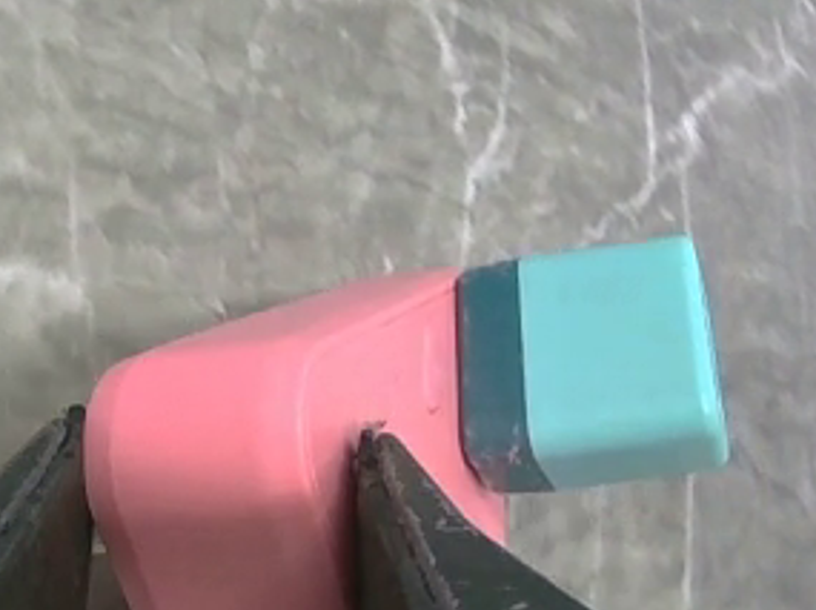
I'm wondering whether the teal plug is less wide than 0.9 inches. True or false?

False

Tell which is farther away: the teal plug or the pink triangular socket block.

The teal plug

